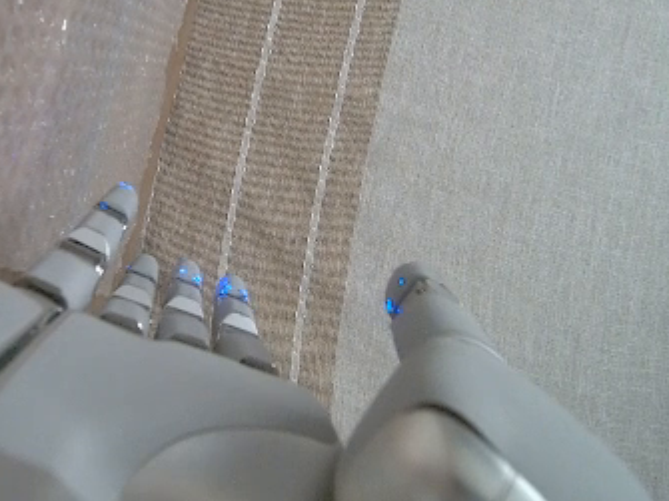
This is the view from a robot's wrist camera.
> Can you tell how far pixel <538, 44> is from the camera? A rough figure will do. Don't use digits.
sixty-nine centimetres
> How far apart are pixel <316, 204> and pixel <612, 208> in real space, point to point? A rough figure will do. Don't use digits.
forty-one centimetres
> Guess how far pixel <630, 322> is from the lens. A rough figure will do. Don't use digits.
seventy-one centimetres
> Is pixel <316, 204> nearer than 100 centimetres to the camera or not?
yes
